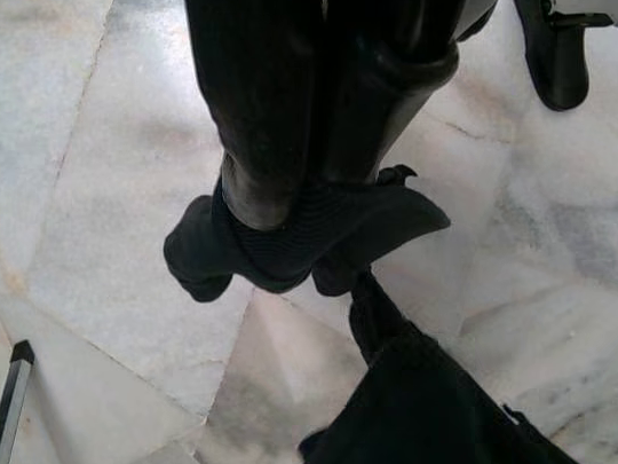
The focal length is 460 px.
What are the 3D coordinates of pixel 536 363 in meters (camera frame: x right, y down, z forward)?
(0.334, 0.194, 0.675)

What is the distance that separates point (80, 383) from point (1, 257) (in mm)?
215

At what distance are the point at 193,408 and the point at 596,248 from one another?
629 mm

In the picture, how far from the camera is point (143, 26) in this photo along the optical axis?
62.3 centimetres

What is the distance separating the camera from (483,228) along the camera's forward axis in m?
0.657

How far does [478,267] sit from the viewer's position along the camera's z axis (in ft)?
2.167

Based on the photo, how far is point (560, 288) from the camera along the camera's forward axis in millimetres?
668

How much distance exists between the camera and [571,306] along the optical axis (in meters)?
0.671

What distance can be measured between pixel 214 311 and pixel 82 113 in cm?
33.2

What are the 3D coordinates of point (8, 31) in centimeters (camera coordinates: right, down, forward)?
(-41.3, -27.5, 61.7)

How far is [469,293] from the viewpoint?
26.09 inches

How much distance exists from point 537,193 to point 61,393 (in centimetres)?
74.7

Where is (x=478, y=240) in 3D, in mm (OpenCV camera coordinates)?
(241, 11, 658)

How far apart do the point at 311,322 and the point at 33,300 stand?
0.404 meters

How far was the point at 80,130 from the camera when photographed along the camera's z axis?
630 millimetres

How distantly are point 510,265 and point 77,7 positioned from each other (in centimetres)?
70.2

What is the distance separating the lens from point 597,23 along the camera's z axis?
0.544 metres

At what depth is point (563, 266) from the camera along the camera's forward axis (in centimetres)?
66.6
